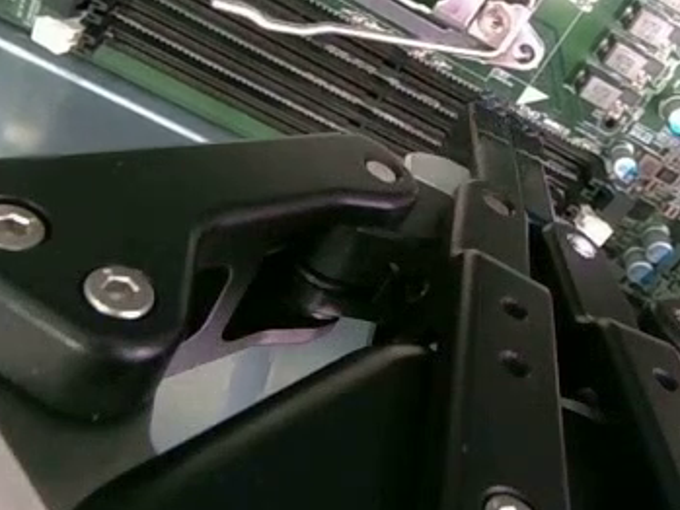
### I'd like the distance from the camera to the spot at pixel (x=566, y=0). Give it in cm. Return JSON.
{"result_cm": 18.6}

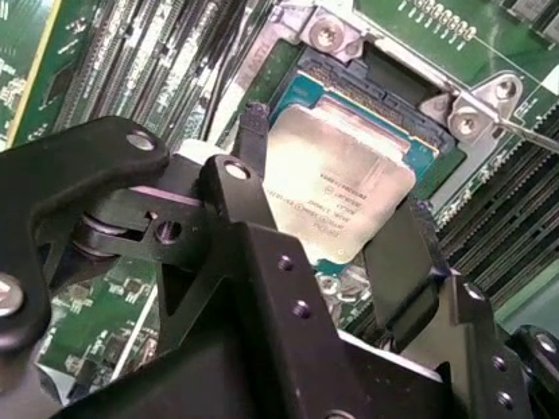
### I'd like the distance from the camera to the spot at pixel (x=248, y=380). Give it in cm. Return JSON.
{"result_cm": 7.1}

